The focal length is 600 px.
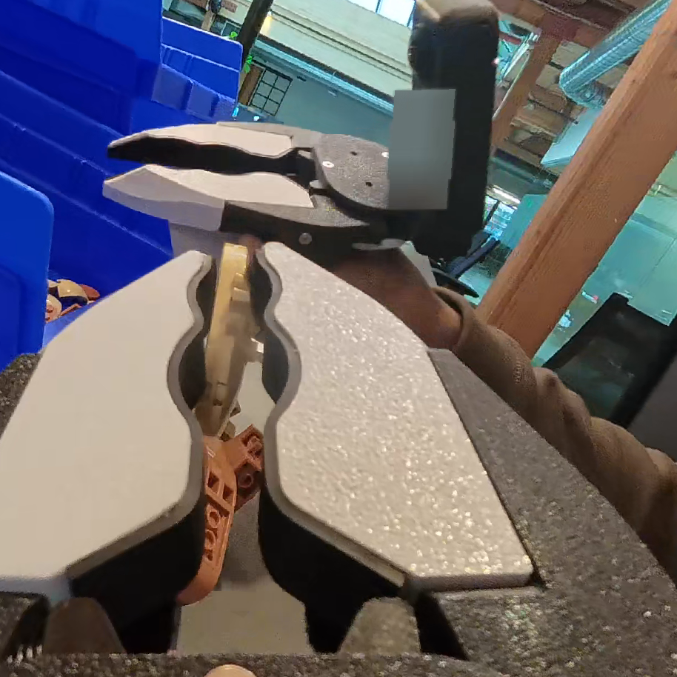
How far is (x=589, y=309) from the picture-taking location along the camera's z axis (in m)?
4.62

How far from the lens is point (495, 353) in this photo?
371mm

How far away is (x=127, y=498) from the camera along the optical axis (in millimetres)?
70

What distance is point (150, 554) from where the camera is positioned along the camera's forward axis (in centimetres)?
6.8
